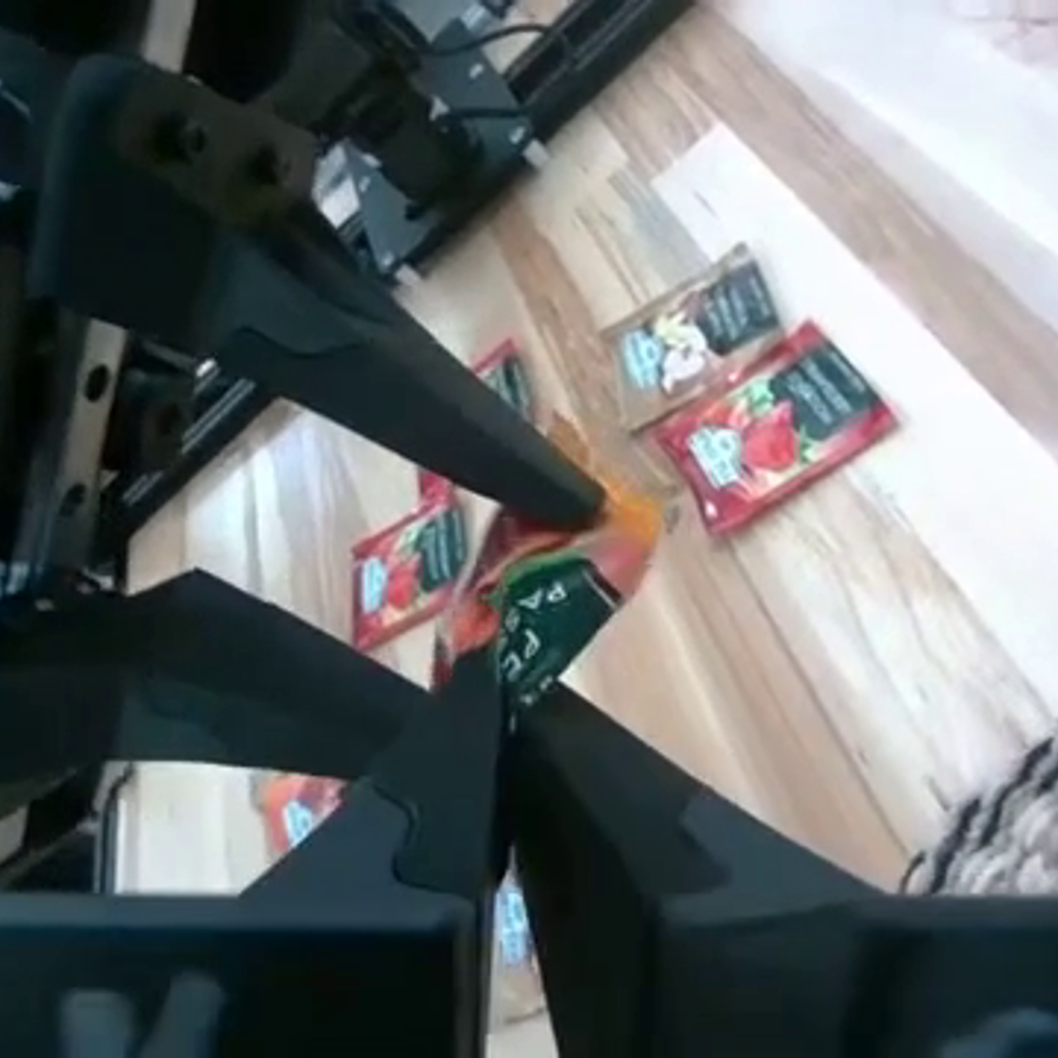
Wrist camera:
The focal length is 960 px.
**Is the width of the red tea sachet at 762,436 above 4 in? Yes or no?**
no

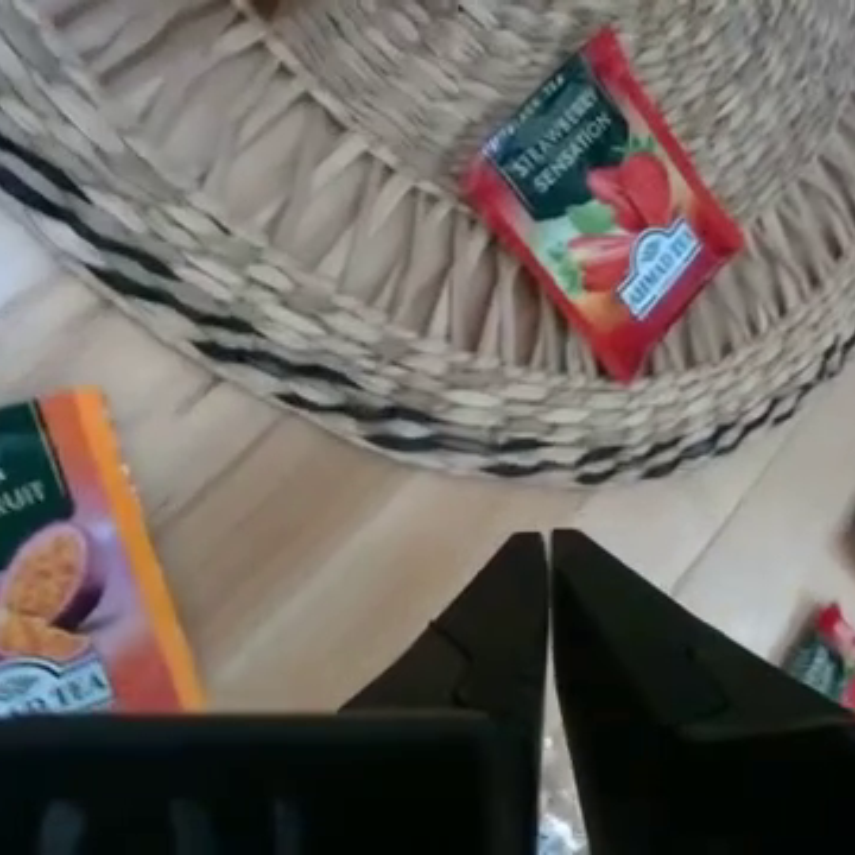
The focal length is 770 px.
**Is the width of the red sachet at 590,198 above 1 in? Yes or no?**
yes

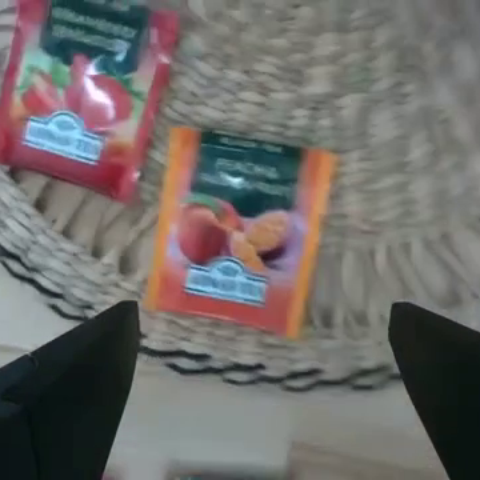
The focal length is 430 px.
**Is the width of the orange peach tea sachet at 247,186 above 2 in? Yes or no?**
yes

